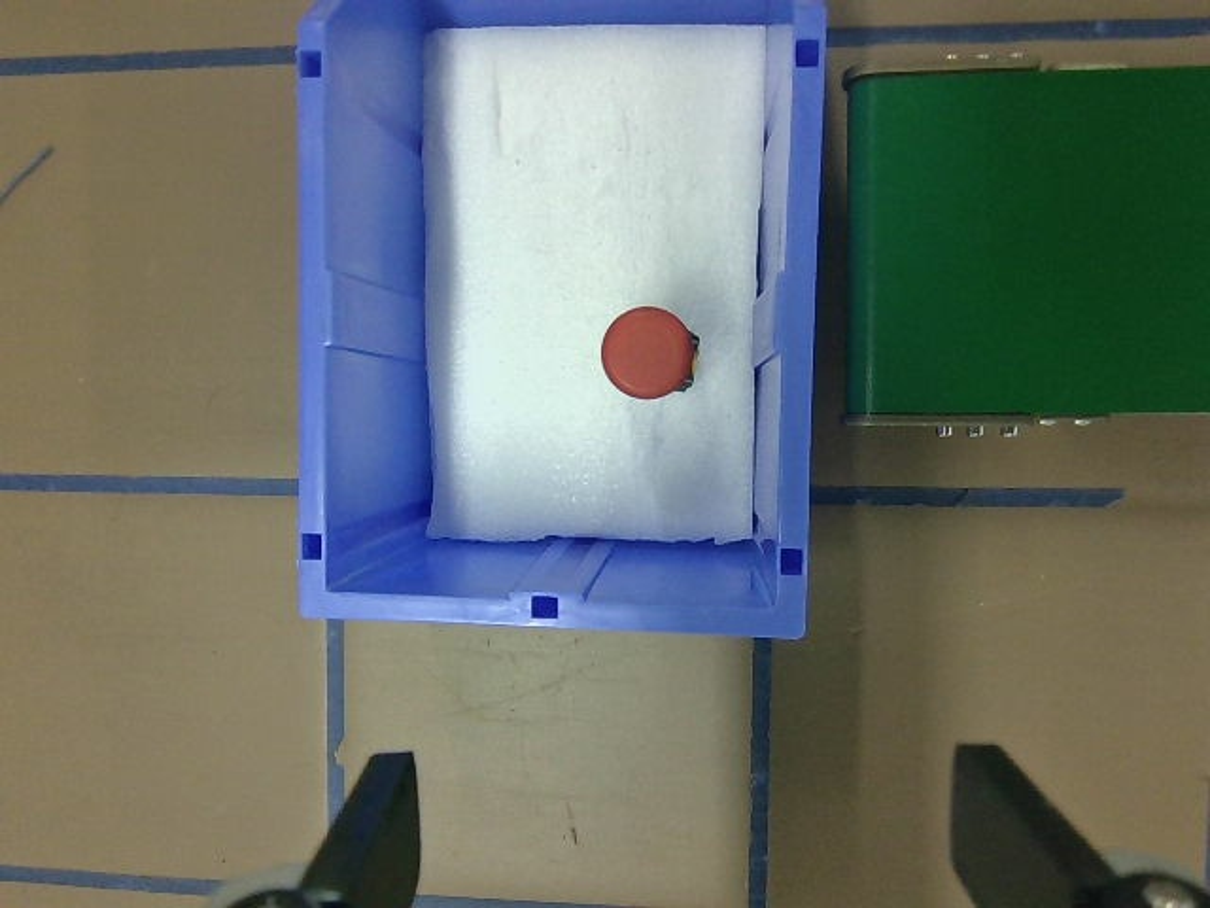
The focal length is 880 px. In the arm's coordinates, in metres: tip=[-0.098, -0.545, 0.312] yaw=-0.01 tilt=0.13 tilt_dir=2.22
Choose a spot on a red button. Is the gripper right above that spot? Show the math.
Red button: at (649, 349)
Spot straight below the gripper: (684, 599)
Error right in the image ~ -0.013 m
Error up in the image ~ 0.101 m
Image right, in the arm's axes = (cos(yaw), sin(yaw)) = (cos(-0.01), sin(-0.01)) = (1.000, -0.010)
Image up, in the arm's axes = (-sin(yaw), cos(yaw)) = (0.010, 1.000)
Move = error right * image right + error up * image up = -0.013 * (1.000, -0.010) + 0.101 * (0.010, 1.000) = (-0.012, 0.101) m
Target = tip + move = (-0.098, -0.545) + (-0.012, 0.101) = (-0.110, -0.444) m
Distance to move = sqrt((-0.012)**2 + 0.101**2) = 0.102 m
Lined up (within 0.02 m)? 0.102 >= 0.02, so no
